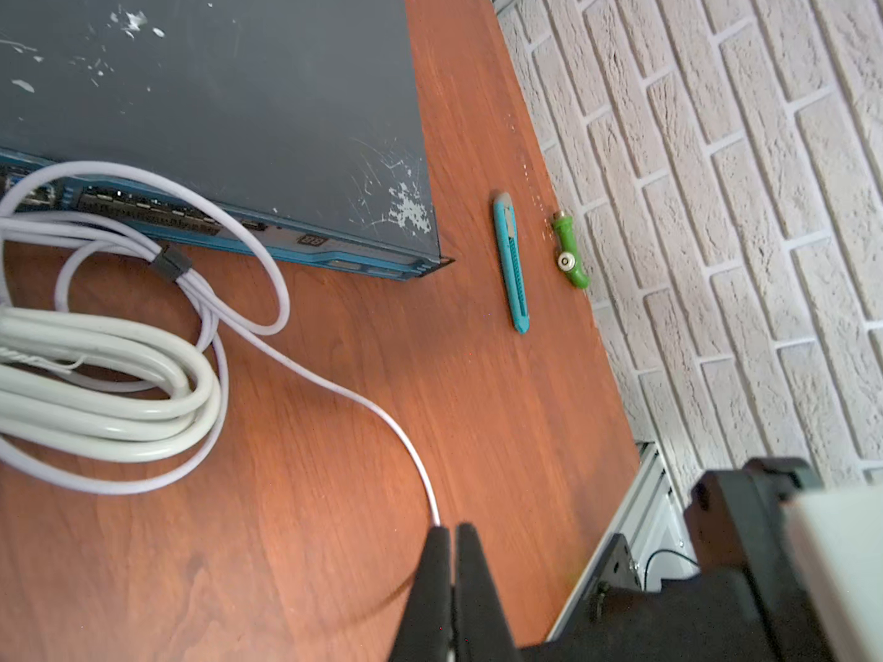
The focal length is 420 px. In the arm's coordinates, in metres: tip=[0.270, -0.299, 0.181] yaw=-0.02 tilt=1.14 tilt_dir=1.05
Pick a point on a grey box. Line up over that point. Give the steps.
Grey box: pixel (191, 46)
Spot straight below the gripper: (204, 524)
Offset right in the image: about -0.072 m
Offset up in the image: about 0.200 m
Image right, in the arm's axes = (cos(yaw), sin(yaw)) = (cos(-0.02), sin(-0.02)) = (1.000, -0.020)
Image up, in the arm's axes = (-sin(yaw), cos(yaw)) = (0.020, 1.000)
Move = offset right * image right + offset up * image up = -0.072 * (1.000, -0.020) + 0.200 * (0.020, 1.000) = (-0.068, 0.201) m
Goal = tip + move = (0.270, -0.299) + (-0.068, 0.201) = (0.202, -0.098) m
Distance to move = sqrt((-0.068)^2 + 0.201^2) = 0.212 m
Already lined up (within 0.02 m)? 0.212 >= 0.02, so no
